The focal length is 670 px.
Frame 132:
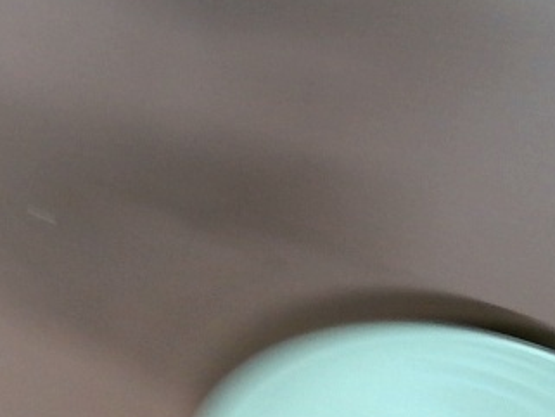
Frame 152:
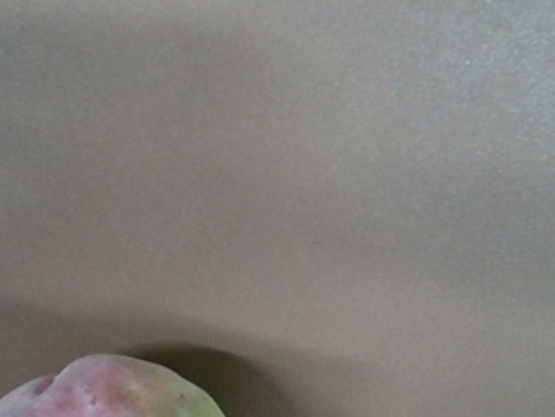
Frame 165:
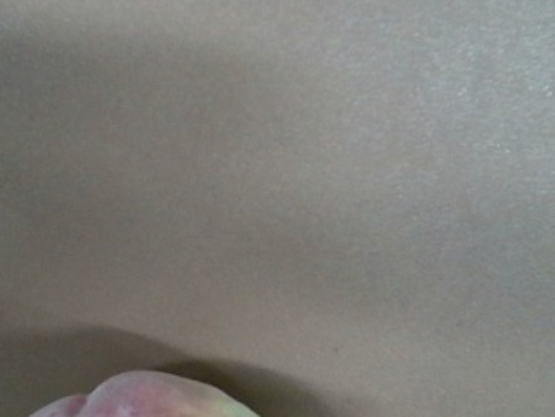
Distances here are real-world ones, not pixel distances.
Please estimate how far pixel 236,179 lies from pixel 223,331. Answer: 3.8 centimeters
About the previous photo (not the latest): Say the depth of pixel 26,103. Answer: 17.2 centimeters
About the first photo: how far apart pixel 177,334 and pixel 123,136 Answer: 10.0 centimeters
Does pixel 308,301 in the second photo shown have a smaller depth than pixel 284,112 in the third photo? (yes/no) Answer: no
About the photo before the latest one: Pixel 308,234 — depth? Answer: 18.0 centimeters
